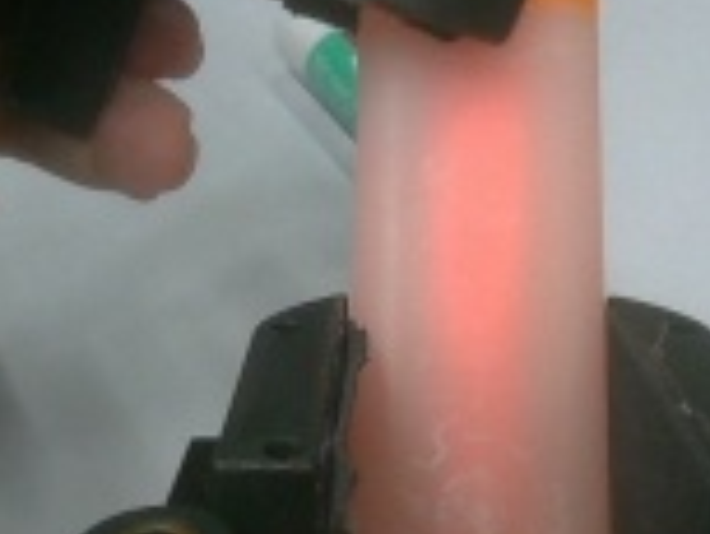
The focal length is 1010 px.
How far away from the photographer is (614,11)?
37.3 centimetres

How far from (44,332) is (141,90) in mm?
129

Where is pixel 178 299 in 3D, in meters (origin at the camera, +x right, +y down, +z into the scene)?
(-0.049, 0.010, 0.285)

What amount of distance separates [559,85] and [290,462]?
0.138ft

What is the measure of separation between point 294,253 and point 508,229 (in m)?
0.213

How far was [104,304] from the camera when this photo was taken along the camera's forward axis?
0.940 ft

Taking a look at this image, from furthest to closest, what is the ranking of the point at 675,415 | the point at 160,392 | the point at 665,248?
the point at 665,248 → the point at 160,392 → the point at 675,415

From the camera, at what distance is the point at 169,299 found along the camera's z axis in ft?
0.937

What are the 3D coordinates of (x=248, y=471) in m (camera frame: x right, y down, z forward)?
(-0.007, 0.014, 0.068)

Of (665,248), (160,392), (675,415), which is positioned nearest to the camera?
(675,415)

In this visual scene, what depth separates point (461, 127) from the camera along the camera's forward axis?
87 millimetres

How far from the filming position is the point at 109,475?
0.245m

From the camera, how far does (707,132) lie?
320 millimetres

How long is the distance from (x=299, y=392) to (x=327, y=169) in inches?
9.78

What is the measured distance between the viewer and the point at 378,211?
8.7cm

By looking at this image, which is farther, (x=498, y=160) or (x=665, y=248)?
(x=665, y=248)

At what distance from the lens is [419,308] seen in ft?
0.271

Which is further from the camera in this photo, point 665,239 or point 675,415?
point 665,239

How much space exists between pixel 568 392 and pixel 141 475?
0.179m

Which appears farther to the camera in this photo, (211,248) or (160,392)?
(211,248)

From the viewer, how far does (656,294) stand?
0.272 m

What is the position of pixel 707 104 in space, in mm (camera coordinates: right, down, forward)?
(115, -52, 330)
